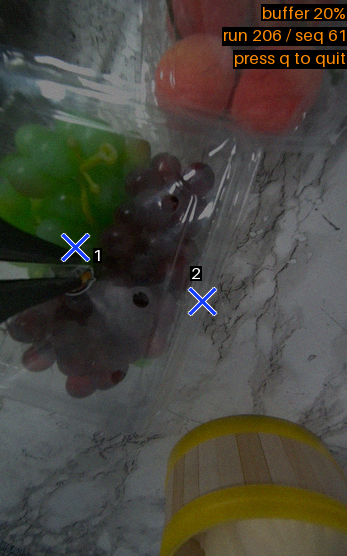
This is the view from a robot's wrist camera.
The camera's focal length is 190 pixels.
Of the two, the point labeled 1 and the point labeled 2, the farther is the point labeled 2.
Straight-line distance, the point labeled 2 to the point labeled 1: 4.1 inches.
